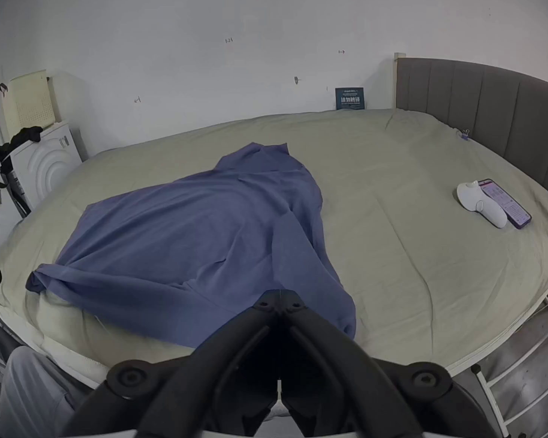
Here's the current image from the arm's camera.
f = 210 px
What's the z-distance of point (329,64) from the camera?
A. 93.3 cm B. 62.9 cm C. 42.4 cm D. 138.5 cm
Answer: A
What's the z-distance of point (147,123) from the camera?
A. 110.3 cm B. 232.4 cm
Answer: A
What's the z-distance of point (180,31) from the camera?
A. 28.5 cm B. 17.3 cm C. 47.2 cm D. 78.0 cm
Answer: D
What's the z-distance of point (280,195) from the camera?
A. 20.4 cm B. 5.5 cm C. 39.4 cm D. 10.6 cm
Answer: C
